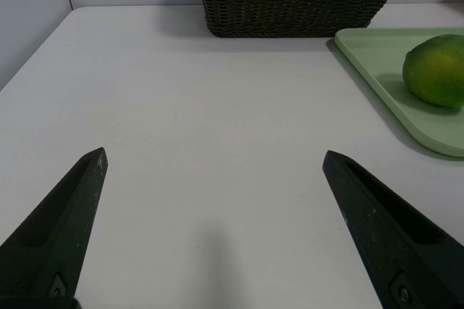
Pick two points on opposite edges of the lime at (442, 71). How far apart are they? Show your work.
Actual size ≈ 6.7 cm
Endpoints: (442, 35), (442, 106)
Size in the image = 106 - 35 = 71 px
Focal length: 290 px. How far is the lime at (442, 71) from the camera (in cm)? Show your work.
Distance from the camera = focal length × actual size / size in the image = 290 × 6.7 / 71 = 27.4 cm
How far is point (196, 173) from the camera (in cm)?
23.9
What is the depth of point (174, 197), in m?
0.222
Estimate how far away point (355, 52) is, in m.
0.388
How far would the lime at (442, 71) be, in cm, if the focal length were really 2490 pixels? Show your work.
Distance from the camera = focal length × actual size / size in the image = 2490 × 6.7 / 71 = 235.0 cm
